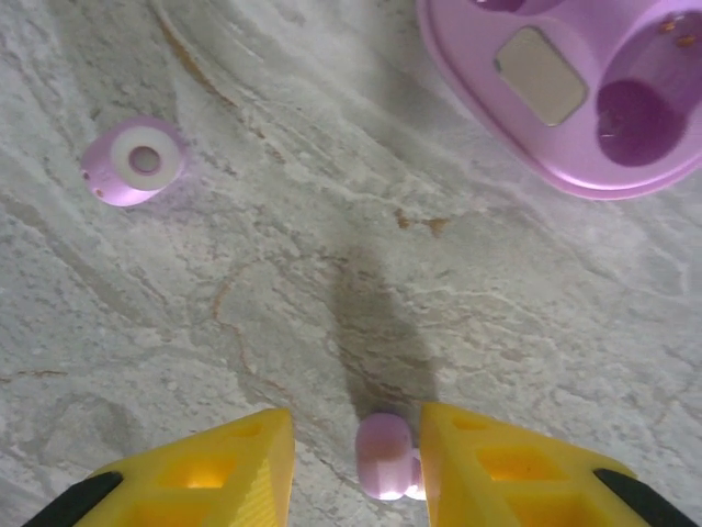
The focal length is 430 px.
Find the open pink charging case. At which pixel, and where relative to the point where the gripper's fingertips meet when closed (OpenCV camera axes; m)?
(581, 99), offset (0.036, -0.062, -0.025)

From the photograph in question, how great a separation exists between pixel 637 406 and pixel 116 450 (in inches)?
5.62

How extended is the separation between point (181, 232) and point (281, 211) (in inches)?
0.99

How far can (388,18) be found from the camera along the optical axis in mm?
84

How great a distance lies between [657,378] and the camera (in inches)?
4.02

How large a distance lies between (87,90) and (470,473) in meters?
0.11

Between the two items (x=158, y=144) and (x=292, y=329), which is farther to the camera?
(x=292, y=329)

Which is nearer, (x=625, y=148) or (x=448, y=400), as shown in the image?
(x=625, y=148)

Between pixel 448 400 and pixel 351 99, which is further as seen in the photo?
pixel 448 400

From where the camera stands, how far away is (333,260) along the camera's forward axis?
0.10 metres

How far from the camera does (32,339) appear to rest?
0.378ft

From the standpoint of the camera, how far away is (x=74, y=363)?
11.6cm

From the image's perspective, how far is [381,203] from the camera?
0.10 metres

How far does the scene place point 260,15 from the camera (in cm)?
8.5

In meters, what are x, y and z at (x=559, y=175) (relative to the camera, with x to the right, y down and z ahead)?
(0.036, -0.015, 0.073)

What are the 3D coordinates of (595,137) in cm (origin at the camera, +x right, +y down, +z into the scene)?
(4.0, -2.1, 7.0)

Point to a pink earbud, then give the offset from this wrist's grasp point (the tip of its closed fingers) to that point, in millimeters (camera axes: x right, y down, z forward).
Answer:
[384, 456], offset (6, 9, 6)

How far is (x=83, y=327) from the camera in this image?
0.11 meters
